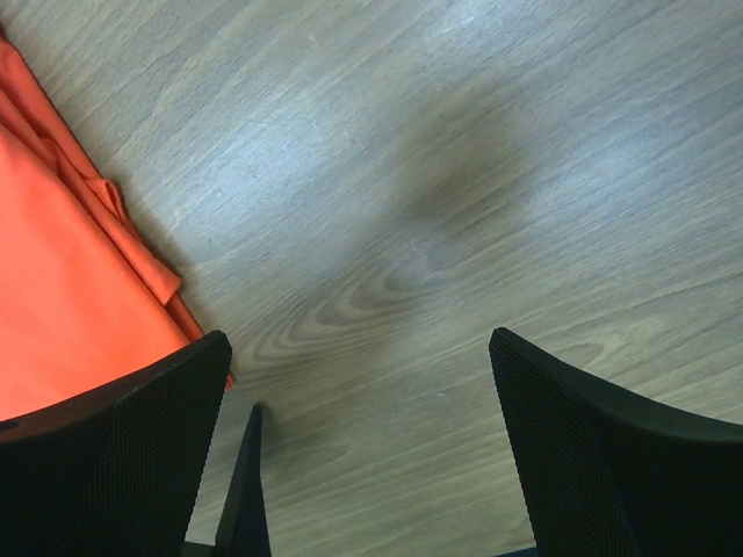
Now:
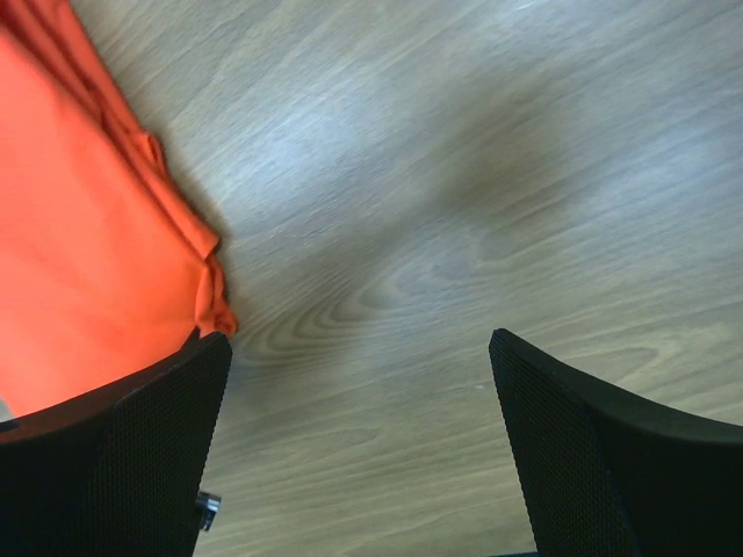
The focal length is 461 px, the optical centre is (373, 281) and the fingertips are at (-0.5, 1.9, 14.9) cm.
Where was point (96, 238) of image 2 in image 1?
[52, 281]
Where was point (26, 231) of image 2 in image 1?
out of view
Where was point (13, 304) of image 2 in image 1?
out of view
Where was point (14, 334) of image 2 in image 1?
out of view
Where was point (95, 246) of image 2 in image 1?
[51, 290]
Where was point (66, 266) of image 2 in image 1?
[22, 313]
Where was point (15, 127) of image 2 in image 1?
out of view
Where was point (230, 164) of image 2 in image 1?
[177, 193]
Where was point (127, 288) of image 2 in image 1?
[86, 330]
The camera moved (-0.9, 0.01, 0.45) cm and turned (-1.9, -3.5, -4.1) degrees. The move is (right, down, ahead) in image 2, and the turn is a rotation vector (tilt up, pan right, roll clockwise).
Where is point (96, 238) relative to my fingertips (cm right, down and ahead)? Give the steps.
Match in image 1: (52, 281)
Lens distortion: too large to triangulate
Depth ≈ 23.4 cm
Right of the camera = (x − centre x) × depth / focal length = (96 − 373) × 23.4 / 461 = -14.1 cm
Down from the camera = (y − centre y) × depth / focal length = (238 − 281) × 23.4 / 461 = -2.2 cm
Offset = (right, down, depth) − fingertips = (-14.1, -2.2, 23.4) − (-0.5, 1.9, 14.9) = (-13.6, -4.1, 8.5) cm
Between the fingers? no
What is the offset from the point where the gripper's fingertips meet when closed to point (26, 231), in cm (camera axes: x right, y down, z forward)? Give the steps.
Match in image 1: out of view, so can't triangulate
Depth ≈ 24.3 cm
Right of the camera ≈ -18.6 cm
Down from the camera ≈ -2.7 cm
Offset = (right, down, depth) − fingertips = (-18.6, -2.7, 24.3) − (-0.5, 1.9, 14.9) = (-18.1, -4.6, 9.4) cm
Between the fingers? no
